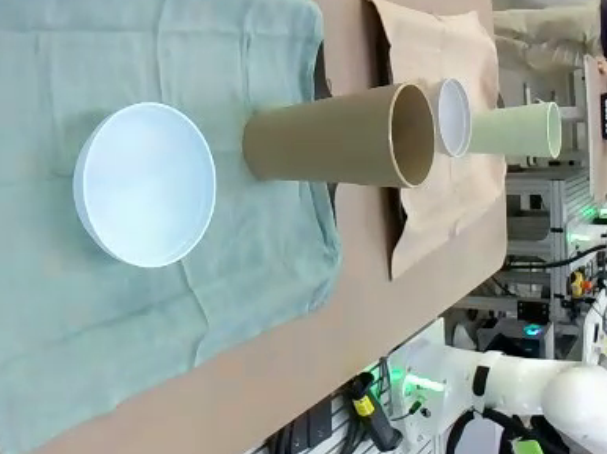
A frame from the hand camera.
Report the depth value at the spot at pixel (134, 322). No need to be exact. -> 18 inches
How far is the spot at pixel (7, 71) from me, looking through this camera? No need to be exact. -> 14 inches
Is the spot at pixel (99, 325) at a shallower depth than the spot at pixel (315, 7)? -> yep
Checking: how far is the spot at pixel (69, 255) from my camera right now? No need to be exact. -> 16 inches
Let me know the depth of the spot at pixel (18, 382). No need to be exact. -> 15 inches
